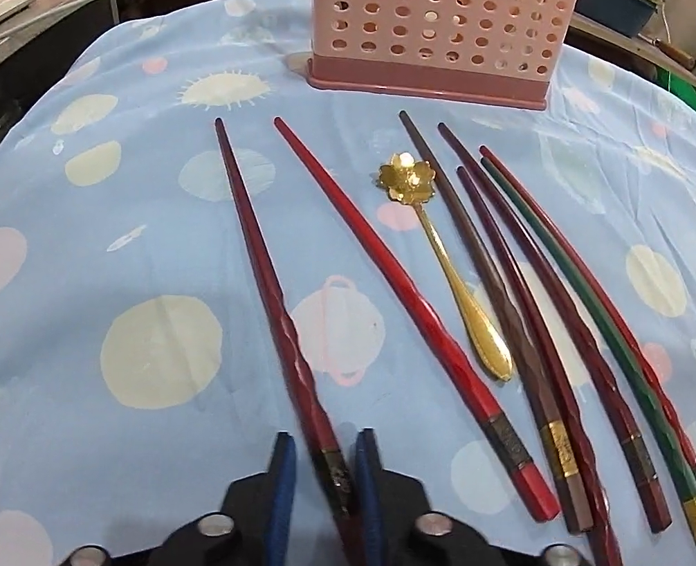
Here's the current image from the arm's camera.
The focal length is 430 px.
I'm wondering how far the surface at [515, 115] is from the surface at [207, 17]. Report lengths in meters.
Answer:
approximately 0.290 m
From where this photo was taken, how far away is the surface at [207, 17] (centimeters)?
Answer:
approximately 33.6 cm
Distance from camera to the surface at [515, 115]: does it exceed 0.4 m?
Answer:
no
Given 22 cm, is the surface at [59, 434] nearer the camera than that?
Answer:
yes
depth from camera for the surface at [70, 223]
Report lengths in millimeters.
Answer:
approximately 174 mm
